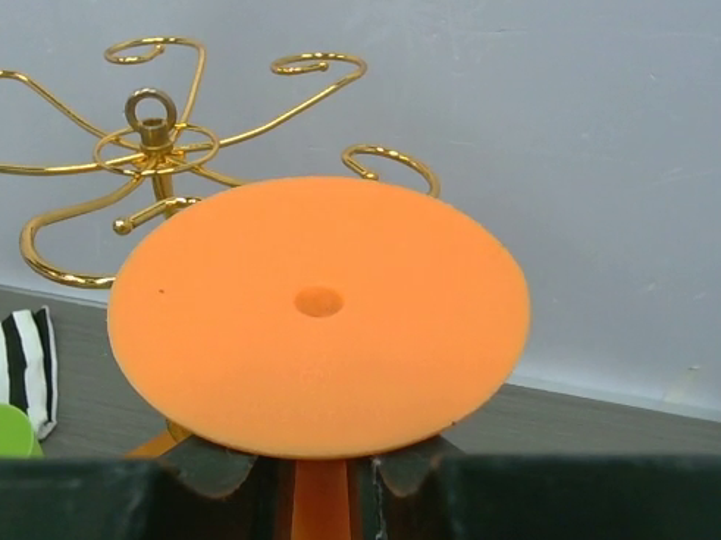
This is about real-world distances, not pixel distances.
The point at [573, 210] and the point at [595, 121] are 0.079 meters apart.
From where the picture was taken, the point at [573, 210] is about 0.513 meters away.
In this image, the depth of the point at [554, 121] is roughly 0.478 meters.
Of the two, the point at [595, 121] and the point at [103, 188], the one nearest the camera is the point at [595, 121].
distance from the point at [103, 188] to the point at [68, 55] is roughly 0.137 meters
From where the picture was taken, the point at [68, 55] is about 0.540 meters away.
